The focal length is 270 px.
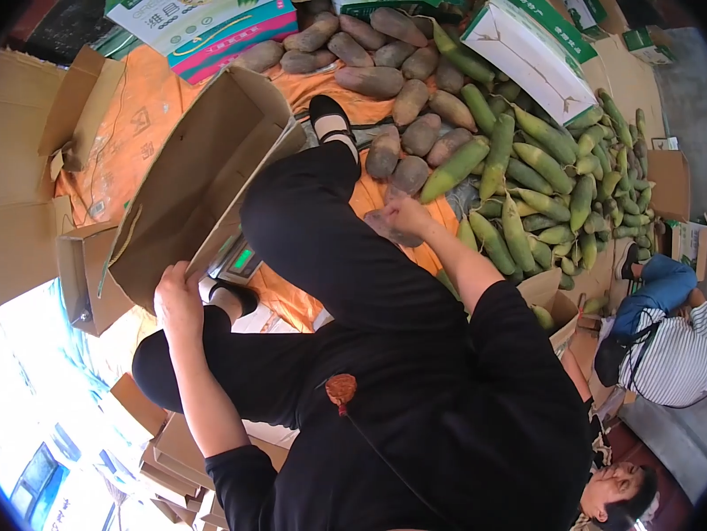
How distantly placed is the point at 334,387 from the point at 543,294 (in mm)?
797

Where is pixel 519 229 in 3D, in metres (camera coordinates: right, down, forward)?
(0.440, -0.095, 0.618)

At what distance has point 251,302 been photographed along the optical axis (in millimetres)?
677

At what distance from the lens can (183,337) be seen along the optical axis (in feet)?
0.923

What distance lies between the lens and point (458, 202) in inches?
27.43

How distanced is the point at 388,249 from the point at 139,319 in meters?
0.875

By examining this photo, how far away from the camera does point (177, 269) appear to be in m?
0.315

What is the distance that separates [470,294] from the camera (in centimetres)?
35.5

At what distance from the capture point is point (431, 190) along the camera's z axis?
0.652m

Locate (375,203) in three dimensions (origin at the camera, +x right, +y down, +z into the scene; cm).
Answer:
(5.6, -16.1, 68.8)

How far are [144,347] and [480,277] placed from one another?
521 millimetres

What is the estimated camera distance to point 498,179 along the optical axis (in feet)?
1.971

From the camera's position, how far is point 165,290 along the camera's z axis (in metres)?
0.286

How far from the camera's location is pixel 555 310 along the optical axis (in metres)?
0.753

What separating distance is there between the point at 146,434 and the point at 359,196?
3.948ft

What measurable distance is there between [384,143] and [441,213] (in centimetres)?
24.4

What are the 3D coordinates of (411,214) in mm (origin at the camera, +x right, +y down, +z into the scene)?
(103, -90, 468)
